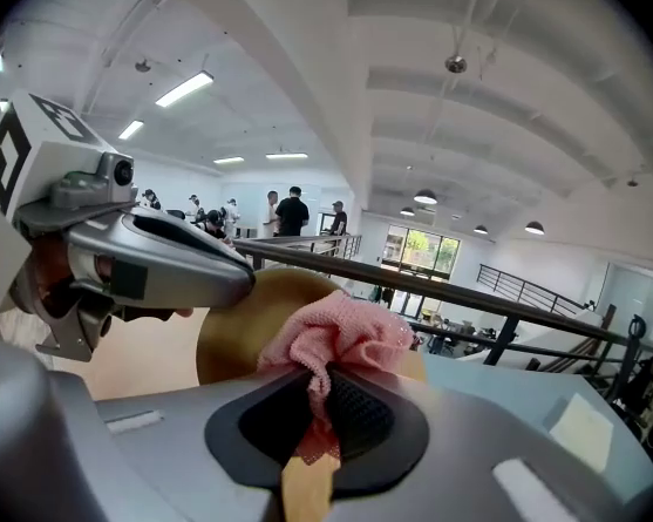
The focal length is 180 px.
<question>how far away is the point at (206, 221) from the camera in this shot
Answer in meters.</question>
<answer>2.01 metres</answer>
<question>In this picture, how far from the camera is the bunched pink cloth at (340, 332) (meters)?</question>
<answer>0.10 metres</answer>
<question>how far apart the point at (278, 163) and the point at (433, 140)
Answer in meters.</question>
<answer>4.70 metres</answer>
